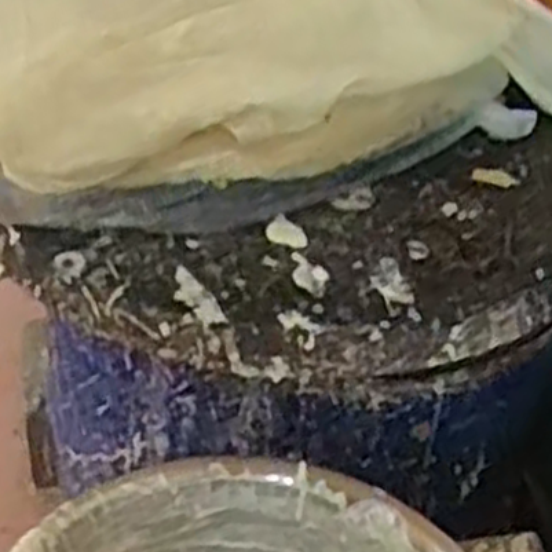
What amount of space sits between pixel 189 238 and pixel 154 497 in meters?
0.204

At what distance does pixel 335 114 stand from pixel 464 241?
0.499 feet

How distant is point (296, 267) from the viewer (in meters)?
0.847

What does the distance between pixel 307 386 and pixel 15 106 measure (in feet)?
1.041

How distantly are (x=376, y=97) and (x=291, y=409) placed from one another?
0.270m

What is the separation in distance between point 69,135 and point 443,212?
31.2cm

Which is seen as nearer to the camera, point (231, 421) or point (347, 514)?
point (347, 514)

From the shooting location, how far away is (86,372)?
104.2 cm

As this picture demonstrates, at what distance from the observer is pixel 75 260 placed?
844mm

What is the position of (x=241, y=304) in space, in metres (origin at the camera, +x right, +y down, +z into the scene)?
(-0.026, 0.022, 0.826)

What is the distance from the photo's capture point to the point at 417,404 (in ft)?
3.031

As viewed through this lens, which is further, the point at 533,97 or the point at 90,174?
the point at 533,97

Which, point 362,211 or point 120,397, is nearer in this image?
point 362,211

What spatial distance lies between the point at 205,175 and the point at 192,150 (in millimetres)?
22

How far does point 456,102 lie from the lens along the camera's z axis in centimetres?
92.5

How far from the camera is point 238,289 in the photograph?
2.732 ft

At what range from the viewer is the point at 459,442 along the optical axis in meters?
0.984

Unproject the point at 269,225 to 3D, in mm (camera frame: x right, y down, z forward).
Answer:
(-6, -40, 855)

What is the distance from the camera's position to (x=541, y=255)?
87.0 centimetres

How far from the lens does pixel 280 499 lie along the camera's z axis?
83.9 centimetres

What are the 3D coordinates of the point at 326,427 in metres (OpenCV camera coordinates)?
(0.044, 0.132, 0.934)
